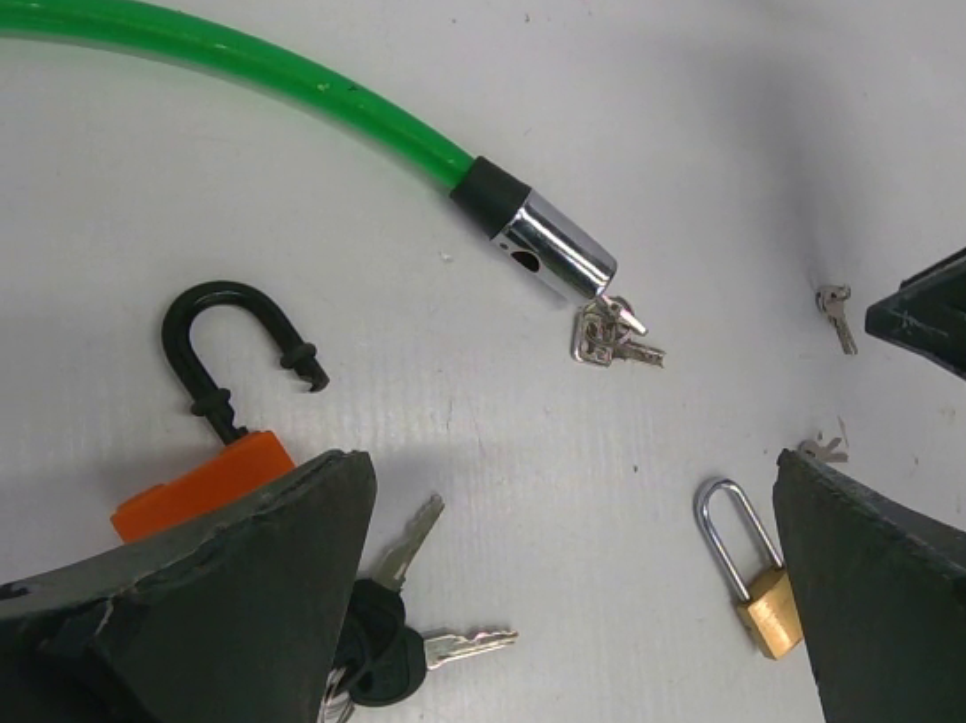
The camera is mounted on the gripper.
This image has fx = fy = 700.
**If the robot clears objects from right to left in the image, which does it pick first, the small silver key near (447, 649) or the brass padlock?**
the brass padlock

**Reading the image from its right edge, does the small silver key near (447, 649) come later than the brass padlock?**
yes

